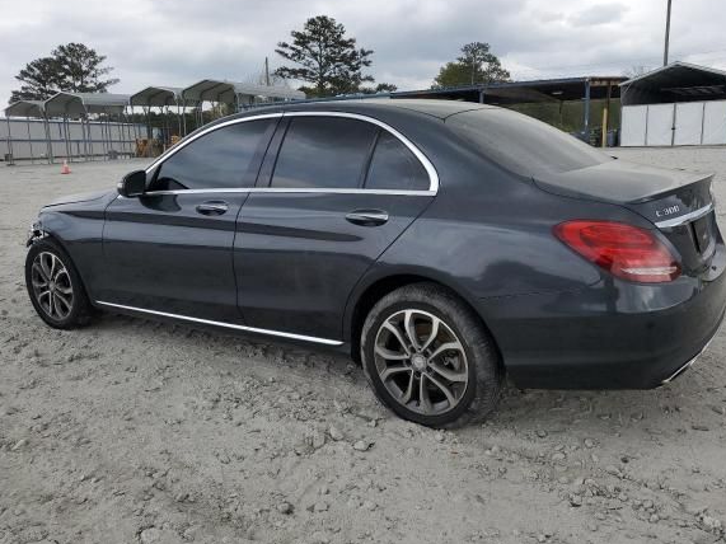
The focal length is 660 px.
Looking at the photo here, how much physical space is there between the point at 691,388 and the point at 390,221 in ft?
6.13

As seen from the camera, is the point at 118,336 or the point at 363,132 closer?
the point at 363,132

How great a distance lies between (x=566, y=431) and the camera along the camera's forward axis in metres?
3.13

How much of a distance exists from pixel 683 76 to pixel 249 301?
36.3 metres

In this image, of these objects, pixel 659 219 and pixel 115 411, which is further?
pixel 115 411

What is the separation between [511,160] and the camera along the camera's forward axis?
120 inches

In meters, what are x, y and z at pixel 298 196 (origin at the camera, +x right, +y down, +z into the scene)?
(-0.34, -0.40, 3.50)

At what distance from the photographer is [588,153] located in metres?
3.71

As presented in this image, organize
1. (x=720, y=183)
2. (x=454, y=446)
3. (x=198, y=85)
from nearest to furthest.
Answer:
(x=454, y=446) < (x=720, y=183) < (x=198, y=85)

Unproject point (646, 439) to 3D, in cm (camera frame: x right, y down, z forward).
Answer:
(130, 77, 301)

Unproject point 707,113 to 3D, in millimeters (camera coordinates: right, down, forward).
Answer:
(16840, -7737, 31746)

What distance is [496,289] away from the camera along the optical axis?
2.82 meters

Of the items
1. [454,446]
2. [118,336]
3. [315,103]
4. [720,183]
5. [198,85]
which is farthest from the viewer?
[198,85]

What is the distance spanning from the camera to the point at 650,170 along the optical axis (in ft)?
11.1

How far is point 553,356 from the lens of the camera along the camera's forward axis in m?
2.78

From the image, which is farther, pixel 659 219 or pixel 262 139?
pixel 262 139

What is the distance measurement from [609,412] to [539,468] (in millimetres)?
683

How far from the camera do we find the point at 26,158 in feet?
146

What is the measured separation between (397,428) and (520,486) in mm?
706

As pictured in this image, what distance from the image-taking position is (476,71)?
62.3m

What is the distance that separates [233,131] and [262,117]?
23 centimetres

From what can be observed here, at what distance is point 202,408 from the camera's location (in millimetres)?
3510

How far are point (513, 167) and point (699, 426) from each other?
151 centimetres
